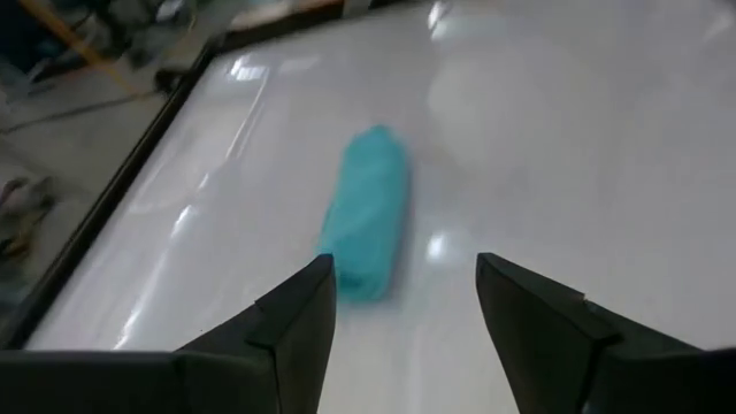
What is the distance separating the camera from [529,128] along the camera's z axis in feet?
1.218

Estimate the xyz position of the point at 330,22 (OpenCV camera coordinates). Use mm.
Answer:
(-74, -340, 672)

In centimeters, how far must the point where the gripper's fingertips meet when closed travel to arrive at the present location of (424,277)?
19.8

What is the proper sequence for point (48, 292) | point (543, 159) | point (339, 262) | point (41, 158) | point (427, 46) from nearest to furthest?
point (339, 262), point (543, 159), point (48, 292), point (427, 46), point (41, 158)

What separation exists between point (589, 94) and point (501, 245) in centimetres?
20.2

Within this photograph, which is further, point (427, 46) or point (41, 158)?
point (41, 158)

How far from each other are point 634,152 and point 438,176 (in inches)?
6.61

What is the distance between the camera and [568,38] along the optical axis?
444 mm

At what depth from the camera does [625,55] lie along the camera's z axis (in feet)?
1.299

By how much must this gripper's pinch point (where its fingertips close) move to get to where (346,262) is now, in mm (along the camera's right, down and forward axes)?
(-28, 20, 166)

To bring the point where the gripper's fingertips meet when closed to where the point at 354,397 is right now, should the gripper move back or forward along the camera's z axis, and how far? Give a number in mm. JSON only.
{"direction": "forward", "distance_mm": 151}

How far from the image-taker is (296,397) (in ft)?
0.239

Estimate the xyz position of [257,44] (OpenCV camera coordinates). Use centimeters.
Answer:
(-21.8, -31.7, 70.8)

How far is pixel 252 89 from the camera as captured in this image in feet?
1.960

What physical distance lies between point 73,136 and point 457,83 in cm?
322.8

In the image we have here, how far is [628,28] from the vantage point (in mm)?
424

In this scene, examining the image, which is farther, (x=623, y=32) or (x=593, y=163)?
(x=623, y=32)

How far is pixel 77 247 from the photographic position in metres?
0.451

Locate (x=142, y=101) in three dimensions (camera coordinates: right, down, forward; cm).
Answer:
(-169.4, -80.1, 272.8)

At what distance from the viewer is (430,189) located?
359 millimetres

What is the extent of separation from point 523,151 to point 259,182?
29.3cm

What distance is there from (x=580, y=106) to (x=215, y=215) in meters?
0.407

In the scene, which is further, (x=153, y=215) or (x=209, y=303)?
(x=153, y=215)

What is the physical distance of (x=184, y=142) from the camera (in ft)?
1.823

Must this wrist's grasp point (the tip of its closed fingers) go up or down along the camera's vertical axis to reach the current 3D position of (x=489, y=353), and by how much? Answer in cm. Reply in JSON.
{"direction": "down", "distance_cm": 7.9}

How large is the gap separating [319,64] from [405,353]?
1.540 feet

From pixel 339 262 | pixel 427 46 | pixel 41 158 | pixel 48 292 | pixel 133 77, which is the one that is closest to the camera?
pixel 339 262
